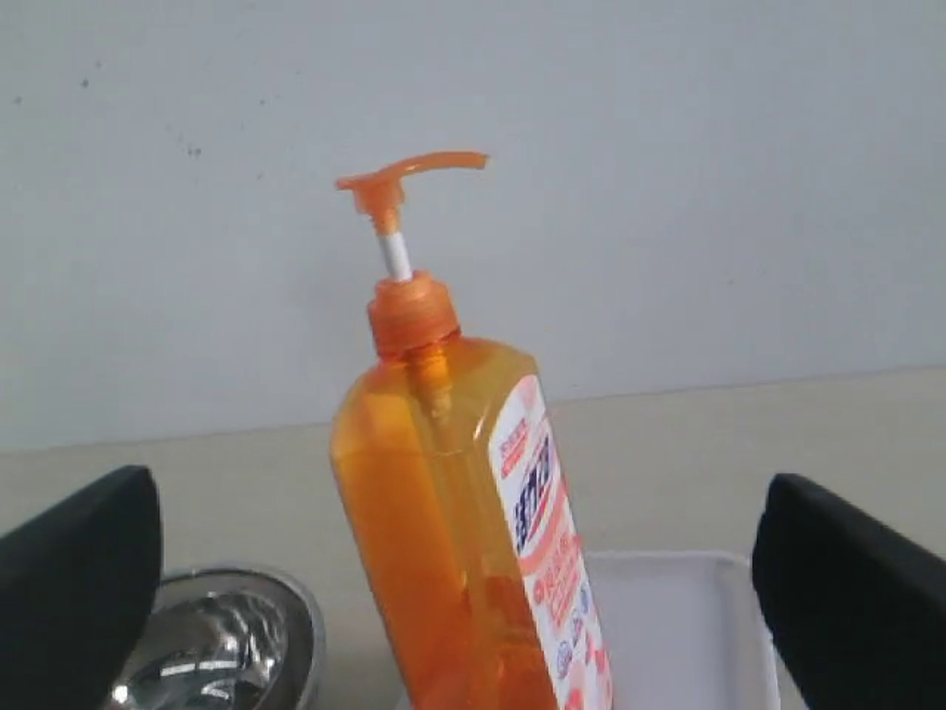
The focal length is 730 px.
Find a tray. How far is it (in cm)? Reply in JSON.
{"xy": [688, 639], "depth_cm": 39.9}
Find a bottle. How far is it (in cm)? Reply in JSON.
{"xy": [445, 457], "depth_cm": 27.5}
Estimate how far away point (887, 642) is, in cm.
8.8
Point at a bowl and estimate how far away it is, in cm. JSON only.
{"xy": [231, 639], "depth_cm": 43.1}
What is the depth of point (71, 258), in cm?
80.5
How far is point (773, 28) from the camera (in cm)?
53.3
